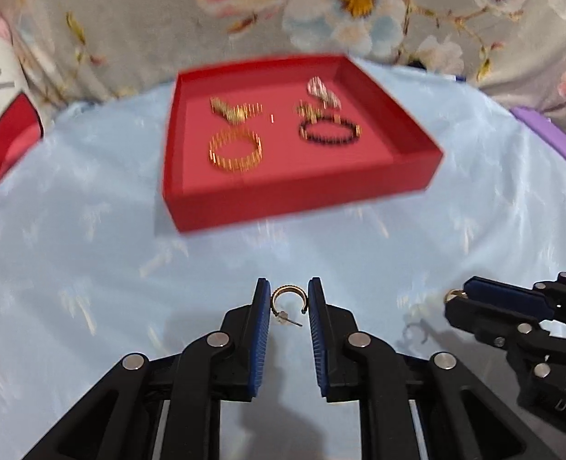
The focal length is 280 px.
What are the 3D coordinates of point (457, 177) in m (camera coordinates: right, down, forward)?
(0.201, -0.057, 0.276)

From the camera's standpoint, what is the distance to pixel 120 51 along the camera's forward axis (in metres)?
0.346

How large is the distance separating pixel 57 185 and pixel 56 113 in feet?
0.884

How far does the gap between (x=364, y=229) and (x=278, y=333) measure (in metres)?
0.112

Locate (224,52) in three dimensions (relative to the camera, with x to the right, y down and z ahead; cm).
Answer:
(-10.2, -30.0, 40.3)

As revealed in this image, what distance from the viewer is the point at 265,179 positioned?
197 mm

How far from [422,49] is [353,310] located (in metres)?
0.525

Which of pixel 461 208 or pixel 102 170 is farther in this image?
pixel 102 170

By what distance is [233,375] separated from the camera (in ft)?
0.235

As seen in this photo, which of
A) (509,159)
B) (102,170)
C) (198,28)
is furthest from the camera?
(198,28)

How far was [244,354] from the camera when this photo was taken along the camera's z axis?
0.078m

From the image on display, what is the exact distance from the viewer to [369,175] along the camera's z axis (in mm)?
219

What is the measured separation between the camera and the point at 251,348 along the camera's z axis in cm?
7.9

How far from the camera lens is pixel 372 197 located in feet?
0.803

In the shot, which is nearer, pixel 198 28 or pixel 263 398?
pixel 263 398

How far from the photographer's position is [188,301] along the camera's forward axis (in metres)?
0.182

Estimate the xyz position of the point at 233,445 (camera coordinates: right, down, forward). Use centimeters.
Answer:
(-2.8, 12.0, 12.1)

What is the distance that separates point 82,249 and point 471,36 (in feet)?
2.318

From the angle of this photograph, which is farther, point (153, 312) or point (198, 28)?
point (198, 28)

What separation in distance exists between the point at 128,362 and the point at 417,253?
211 millimetres

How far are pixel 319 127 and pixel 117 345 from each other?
0.975 ft

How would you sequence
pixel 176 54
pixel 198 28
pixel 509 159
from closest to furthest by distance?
pixel 509 159
pixel 198 28
pixel 176 54

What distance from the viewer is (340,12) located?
0.355 meters
